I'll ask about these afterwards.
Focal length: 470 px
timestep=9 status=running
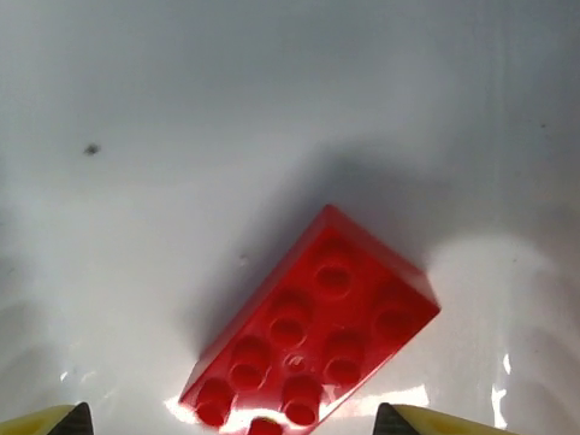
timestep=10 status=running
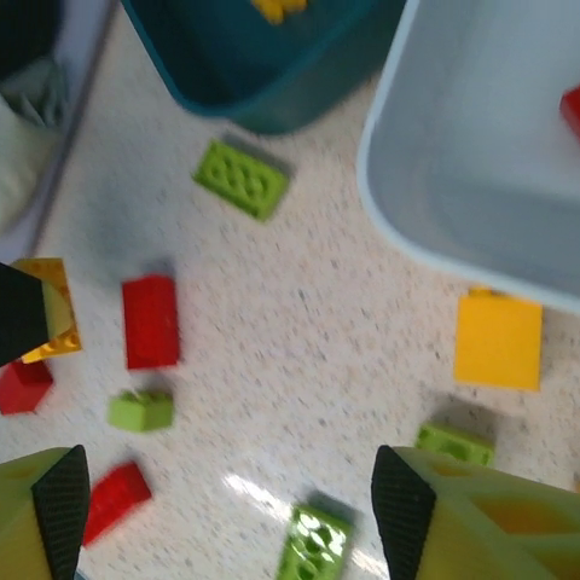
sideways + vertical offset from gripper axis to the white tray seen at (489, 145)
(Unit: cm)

12.8cm to the right, 3.6cm up

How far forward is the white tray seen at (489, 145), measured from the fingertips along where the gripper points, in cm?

17.2cm

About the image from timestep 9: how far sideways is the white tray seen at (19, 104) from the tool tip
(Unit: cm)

5.7cm to the left

